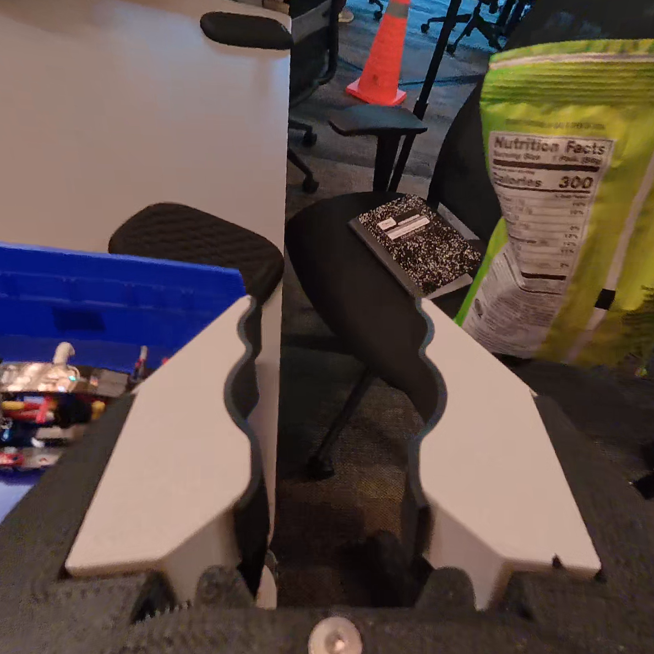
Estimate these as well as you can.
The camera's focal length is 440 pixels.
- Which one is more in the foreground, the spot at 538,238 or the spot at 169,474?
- The spot at 169,474.
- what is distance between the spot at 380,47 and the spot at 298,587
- 2.637 m.
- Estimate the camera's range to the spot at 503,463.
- 0.076 m.
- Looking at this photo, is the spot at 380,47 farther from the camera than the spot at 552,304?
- Yes.
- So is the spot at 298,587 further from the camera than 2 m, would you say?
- No.
